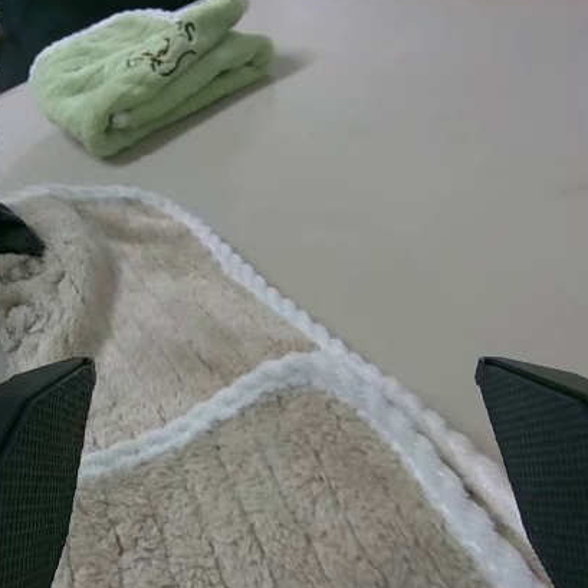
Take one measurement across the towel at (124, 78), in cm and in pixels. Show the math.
True size ~ 15.0 cm
Edge pixels: (49, 116), (236, 22)
Apparent size = sqrt((236 - 49)**2 + (116 - 22)**2) = 209 px
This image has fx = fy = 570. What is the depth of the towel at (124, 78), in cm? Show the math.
Distance from the camera = focal length * true size / apparent size = 570 * 15.0 / 209 = 40.9 cm
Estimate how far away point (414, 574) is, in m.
0.123
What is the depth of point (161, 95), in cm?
38.5
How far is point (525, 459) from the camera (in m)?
0.087
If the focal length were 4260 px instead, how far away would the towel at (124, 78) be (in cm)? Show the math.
Distance from the camera = focal length * true size / apparent size = 4260 * 15.0 / 209 = 305.7 cm
